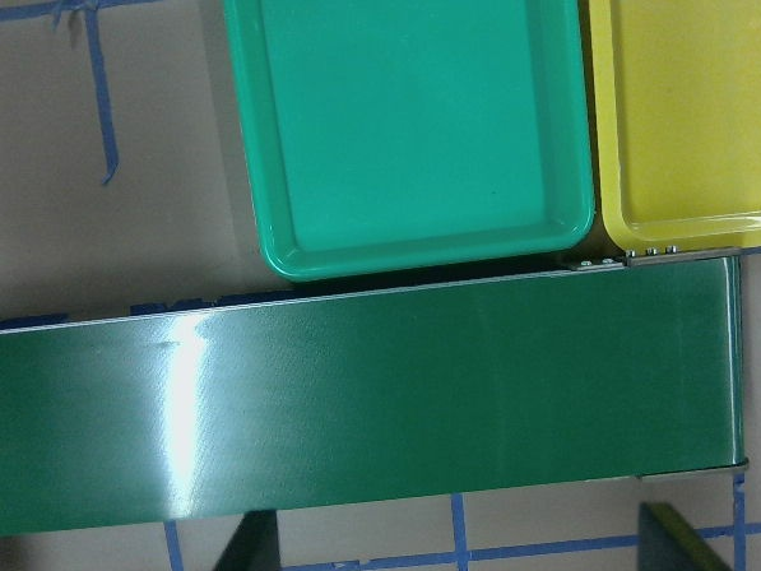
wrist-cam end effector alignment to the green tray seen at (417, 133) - Left by 0.8cm, up by 15.7cm.
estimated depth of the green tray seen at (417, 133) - 45.7cm.
